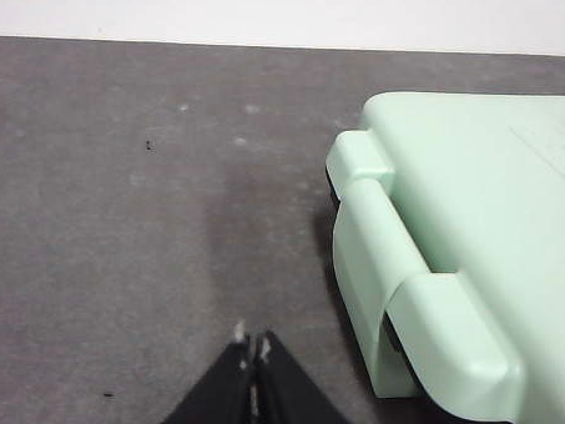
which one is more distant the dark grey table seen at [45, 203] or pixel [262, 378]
the dark grey table seen at [45, 203]
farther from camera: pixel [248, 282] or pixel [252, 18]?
pixel [252, 18]
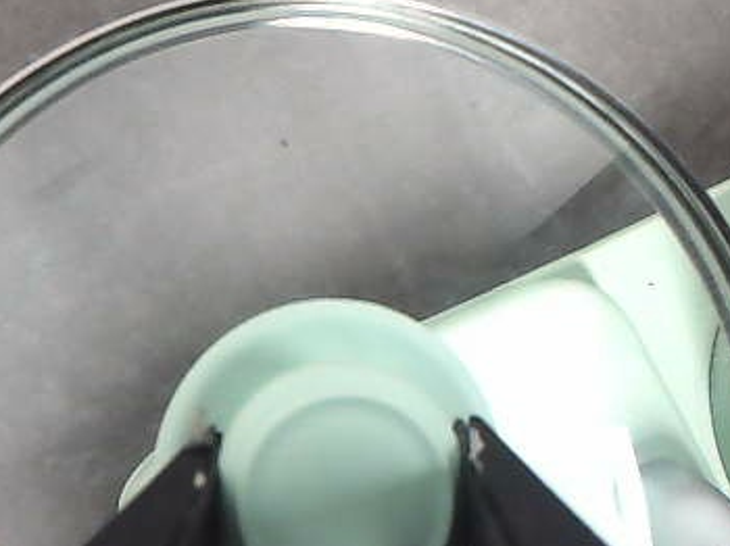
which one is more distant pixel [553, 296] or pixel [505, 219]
pixel [505, 219]
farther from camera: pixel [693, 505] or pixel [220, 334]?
pixel [220, 334]
